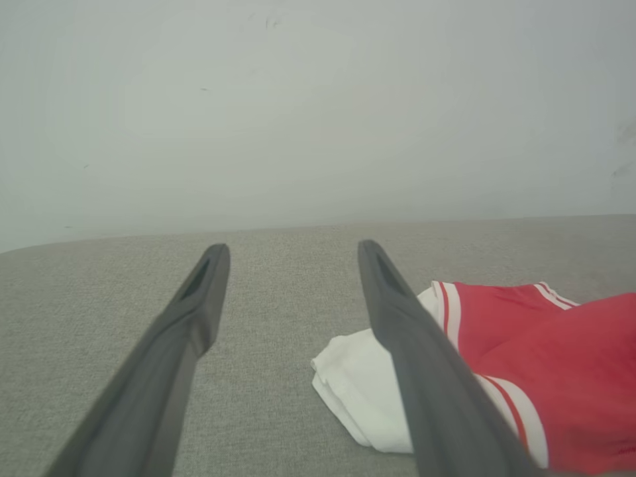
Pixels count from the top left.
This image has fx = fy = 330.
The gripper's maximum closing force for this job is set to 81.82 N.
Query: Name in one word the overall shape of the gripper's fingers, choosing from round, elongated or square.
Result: Elongated
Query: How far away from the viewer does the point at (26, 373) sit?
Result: The point at (26, 373) sits about 0.221 m away.
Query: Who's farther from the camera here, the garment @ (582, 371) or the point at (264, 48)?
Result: The point at (264, 48) is further.
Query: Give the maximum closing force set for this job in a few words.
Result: 81.82 N
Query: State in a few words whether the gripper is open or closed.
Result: It is open
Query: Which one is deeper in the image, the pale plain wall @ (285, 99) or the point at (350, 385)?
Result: The farther one is the pale plain wall @ (285, 99).
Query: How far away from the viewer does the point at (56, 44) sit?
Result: Somewhere near 0.424 m.
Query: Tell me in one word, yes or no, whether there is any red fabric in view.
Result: Yes
